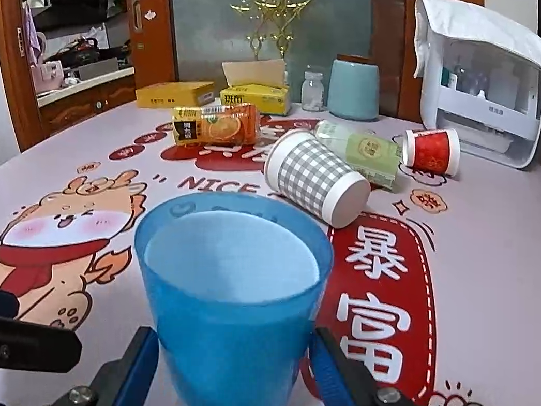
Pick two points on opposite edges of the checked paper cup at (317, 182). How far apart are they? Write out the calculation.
Physical size ≈ 10.6 cm
Endpoints: (272, 145), (358, 216)
Apparent size = √((358 − 272)² + (216 − 145)²) = 112 px
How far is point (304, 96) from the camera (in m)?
0.63
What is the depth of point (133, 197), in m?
0.35
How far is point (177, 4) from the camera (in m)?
0.67
